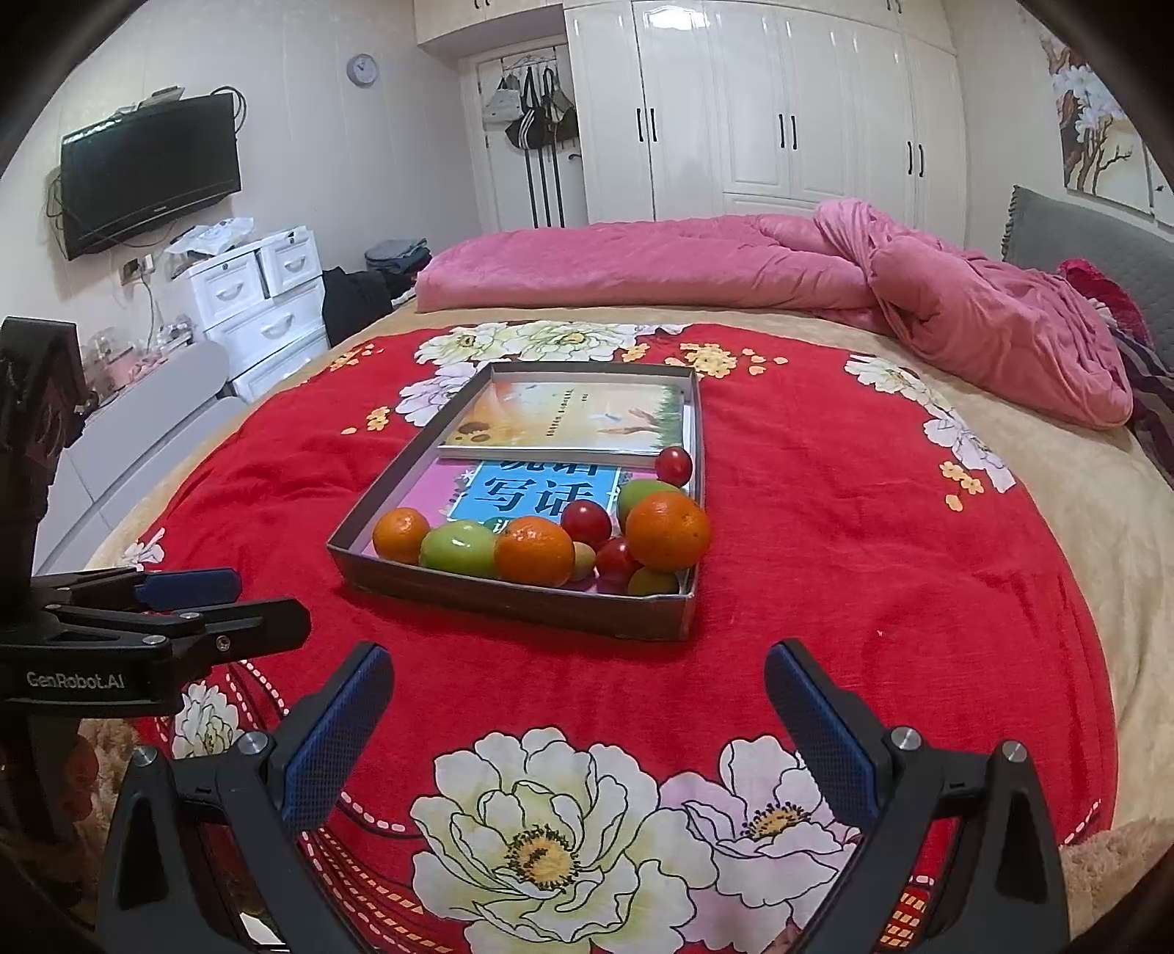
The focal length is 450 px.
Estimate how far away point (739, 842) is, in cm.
13.8
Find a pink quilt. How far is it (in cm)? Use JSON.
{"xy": [808, 266], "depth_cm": 64.5}
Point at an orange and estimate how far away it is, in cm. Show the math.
Position in the image: (666, 528)
Edges: (626, 532), (710, 532)
Span in the image = 710 - 626 = 84 px
Real span ≈ 4.1 cm
Depth = focal length × real span / span in the image = 450 × 4.1 / 84 = 22.0 cm
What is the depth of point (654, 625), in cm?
22.2
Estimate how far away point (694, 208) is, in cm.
211.5
